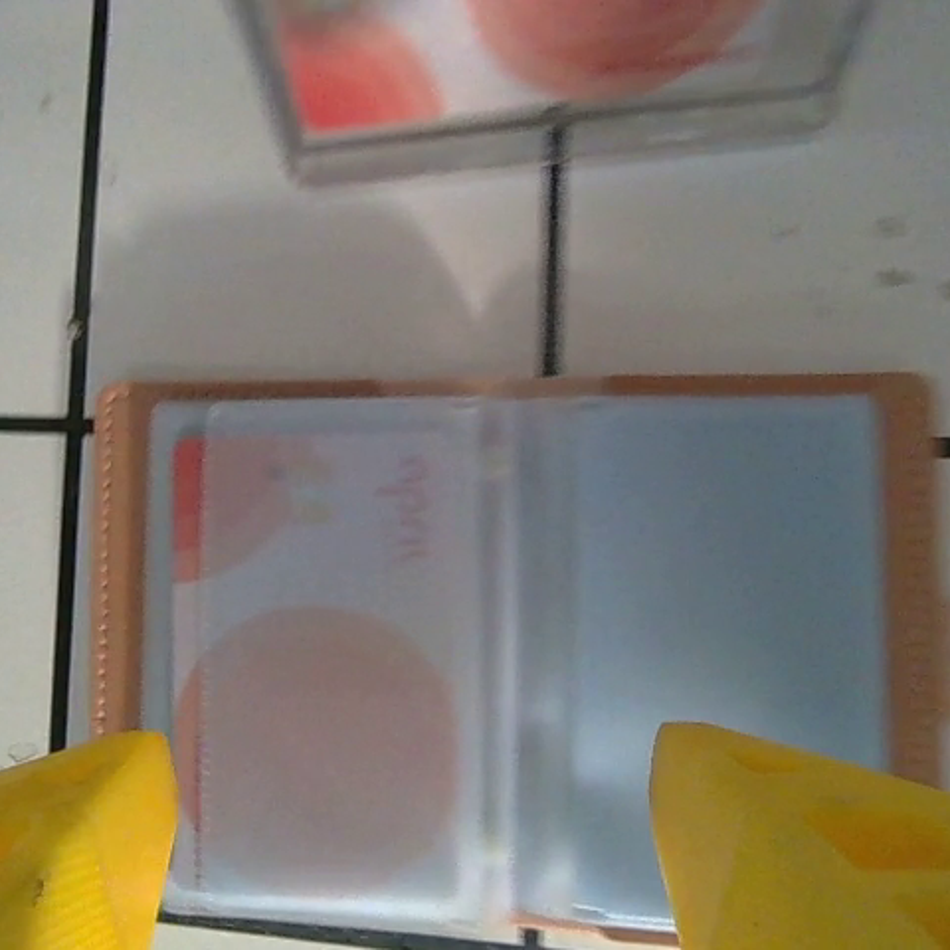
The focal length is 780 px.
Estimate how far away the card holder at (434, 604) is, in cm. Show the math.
Physical size ≈ 15.9 cm
Edges: (95, 664), (934, 653)
Size in the image = √((934 - 95)² + (664 - 653)²) = 839 px
Distance from the camera = focal length · physical size / size in the image = 780 · 15.9 / 839 = 14.8 cm
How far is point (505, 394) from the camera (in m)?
0.153
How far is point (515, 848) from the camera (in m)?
0.147
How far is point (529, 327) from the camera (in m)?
0.155
